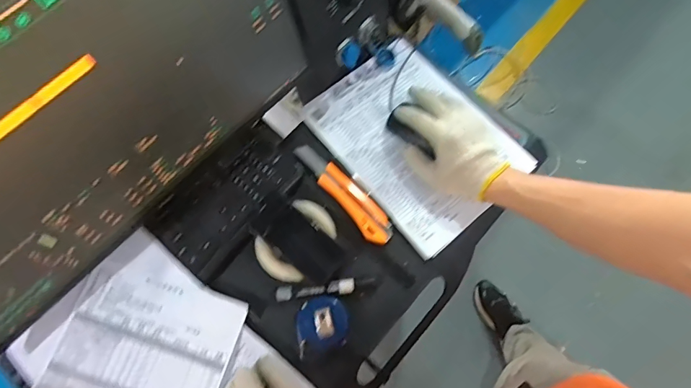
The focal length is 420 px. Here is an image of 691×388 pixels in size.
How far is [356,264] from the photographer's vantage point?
0.577m

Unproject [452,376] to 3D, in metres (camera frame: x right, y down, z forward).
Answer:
(0.332, 0.565, 1.308)

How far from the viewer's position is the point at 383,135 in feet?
2.097

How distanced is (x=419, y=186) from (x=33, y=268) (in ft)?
1.553

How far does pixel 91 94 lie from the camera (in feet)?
2.057

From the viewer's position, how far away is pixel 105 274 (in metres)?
0.552

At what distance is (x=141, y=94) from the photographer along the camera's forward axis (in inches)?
25.77

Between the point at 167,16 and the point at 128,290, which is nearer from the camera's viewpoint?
the point at 128,290

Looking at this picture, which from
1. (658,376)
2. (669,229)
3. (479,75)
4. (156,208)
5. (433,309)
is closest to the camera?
(669,229)

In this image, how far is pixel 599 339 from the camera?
1251 millimetres

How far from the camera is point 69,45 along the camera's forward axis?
61.9cm

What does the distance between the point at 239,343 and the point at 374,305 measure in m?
0.181

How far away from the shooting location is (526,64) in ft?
5.561

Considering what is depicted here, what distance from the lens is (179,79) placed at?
0.666 metres

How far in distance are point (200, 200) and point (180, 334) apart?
0.182 meters

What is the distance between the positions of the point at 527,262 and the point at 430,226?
0.877 metres

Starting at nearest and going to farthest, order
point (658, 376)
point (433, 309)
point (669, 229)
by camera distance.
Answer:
point (669, 229)
point (433, 309)
point (658, 376)

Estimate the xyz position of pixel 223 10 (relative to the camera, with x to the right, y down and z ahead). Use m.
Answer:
(-0.186, -0.280, 0.642)

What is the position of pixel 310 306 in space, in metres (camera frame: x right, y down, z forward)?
(-0.045, 0.143, 0.537)

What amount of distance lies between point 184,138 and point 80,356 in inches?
13.29

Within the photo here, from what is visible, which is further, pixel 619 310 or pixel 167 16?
pixel 619 310

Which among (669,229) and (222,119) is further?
(222,119)

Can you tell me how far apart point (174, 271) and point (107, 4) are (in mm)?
405
